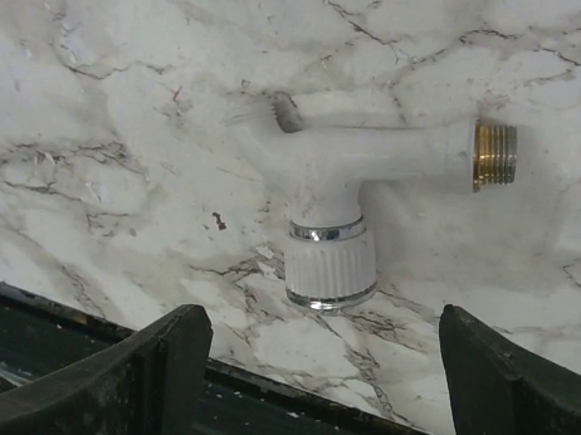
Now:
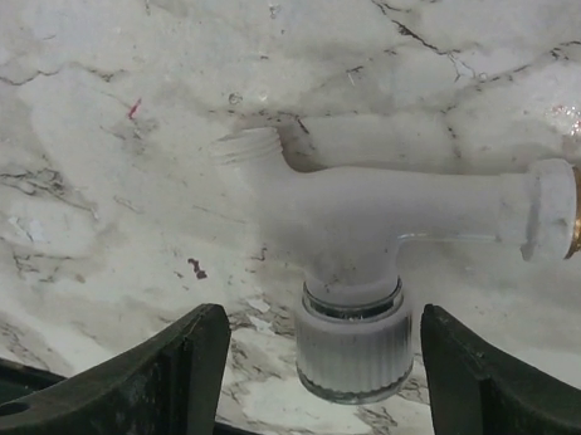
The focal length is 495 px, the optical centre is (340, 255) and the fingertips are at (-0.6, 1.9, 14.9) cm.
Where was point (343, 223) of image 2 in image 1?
[315, 164]
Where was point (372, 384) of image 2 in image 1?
[337, 291]
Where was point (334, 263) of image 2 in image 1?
[308, 194]
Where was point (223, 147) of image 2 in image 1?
[232, 111]
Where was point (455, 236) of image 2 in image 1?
[397, 175]
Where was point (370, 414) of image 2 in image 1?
[356, 355]
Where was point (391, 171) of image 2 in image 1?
[351, 129]
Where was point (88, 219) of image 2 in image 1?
[142, 181]
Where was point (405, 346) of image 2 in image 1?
[366, 265]
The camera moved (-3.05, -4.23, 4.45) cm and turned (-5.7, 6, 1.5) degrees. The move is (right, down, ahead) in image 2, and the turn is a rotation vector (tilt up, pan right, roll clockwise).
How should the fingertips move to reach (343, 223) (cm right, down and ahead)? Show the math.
In image 1: (315, 164)
Lens distortion: small
With the camera's turn undone = (315, 164) rotated by (5.7, -6, -1.5) degrees = (258, 112)
Shift in y = 112 - 223 = -111 px
Pixels from centre = 112 - 255 = -143 px
Depth = (focal length × move down - pixels from centre × move ahead) / shift = (495 × (-4.23) - (-143) × 4.45) / (-111) = (-2093.85 - (-636.35)) / (-111) = -1457.5 / (-111) = 13.1 cm
Right of the camera = (x - centre x) × depth / focal length = (343 - 340) × 13.1 / 495 = 0.1 cm
Down from the camera = (y - centre y) × depth / focal length = (223 - 255) × 13.1 / 495 = -0.8 cm
From the fingertips = (right, down, depth) - fingertips = (0.1, -0.8, 13.1) - (-0.6, 1.9, 14.9) = (0.7, -2.7, -1.8) cm
If I closed now, would that point be between the fingertips? no
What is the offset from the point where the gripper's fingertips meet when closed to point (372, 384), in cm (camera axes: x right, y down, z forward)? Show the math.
In image 1: (337, 291)
Lens distortion: small
With the camera's turn undone = (337, 291) rotated by (5.7, -6, -1.5) degrees = (285, 242)
Shift in y = 242 - 384 = -142 px
Pixels from centre = 242 - 255 = -13 px
Depth = (focal length × move down - pixels from centre × move ahead) / shift = (495 × (-4.23) - (-13) × 4.45) / (-142) = (-2093.85 - (-57.85)) / (-142) = -2036 / (-142) = 14.3 cm
Right of the camera = (x - centre x) × depth / focal length = (372 - 340) × 14.3 / 495 = 0.9 cm
Down from the camera = (y - centre y) × depth / focal length = (384 - 255) × 14.3 / 495 = 3.7 cm
From the fingertips = (right, down, depth) - fingertips = (0.9, 3.7, 14.3) - (-0.6, 1.9, 14.9) = (1.5, 1.8, -0.6) cm
If I closed now, would that point be between the fingertips? yes
